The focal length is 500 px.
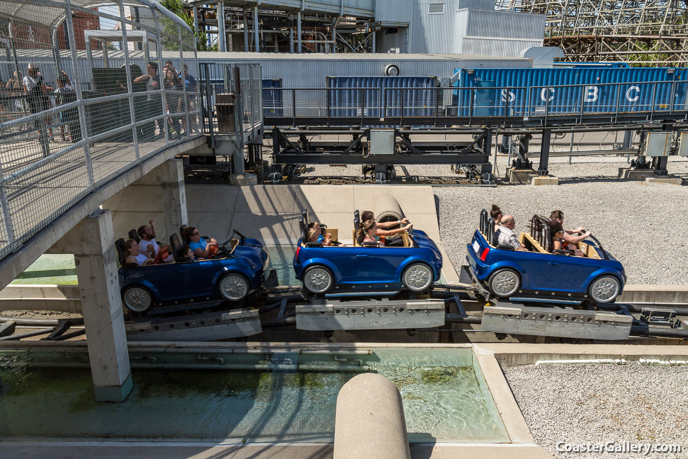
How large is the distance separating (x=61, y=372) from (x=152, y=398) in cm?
180

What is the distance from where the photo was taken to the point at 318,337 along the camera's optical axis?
8500 mm

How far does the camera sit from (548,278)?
7574mm

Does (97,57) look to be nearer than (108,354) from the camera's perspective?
No

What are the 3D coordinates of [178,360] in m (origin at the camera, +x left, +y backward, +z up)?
(2.48, -7.40, -1.96)

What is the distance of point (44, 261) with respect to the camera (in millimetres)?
11641

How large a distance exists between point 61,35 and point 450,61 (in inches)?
762

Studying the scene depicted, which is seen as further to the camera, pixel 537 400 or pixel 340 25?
pixel 340 25

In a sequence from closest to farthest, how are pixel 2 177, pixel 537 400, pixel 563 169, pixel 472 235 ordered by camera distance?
1. pixel 2 177
2. pixel 537 400
3. pixel 472 235
4. pixel 563 169

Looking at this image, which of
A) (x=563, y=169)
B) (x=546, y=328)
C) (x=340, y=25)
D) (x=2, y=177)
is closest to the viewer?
(x=2, y=177)

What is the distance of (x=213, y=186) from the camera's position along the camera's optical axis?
43.9ft

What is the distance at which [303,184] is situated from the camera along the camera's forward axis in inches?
548

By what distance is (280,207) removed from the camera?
13.0 meters

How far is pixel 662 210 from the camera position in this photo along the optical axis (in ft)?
42.5

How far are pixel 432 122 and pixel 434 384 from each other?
1086cm

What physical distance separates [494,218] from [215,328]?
15.5 feet

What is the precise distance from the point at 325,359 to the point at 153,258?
3117 millimetres

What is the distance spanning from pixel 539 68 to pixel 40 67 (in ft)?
65.6

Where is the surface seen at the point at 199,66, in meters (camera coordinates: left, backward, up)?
(3.87, -13.29, 4.38)

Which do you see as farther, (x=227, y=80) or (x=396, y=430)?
(x=227, y=80)

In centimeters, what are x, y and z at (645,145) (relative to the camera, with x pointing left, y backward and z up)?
(-963, -1584, 268)

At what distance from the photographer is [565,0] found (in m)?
44.0

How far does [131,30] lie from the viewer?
8.59 meters
